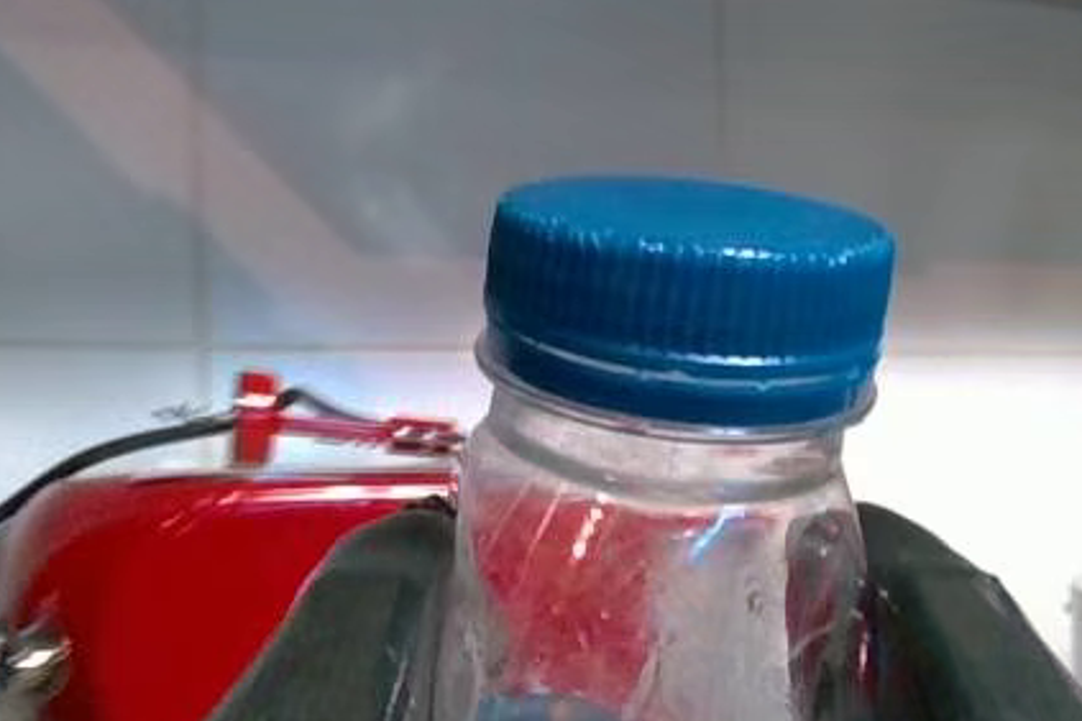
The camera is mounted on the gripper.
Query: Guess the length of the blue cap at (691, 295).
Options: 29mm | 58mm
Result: 29mm
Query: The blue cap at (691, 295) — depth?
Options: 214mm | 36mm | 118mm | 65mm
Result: 65mm
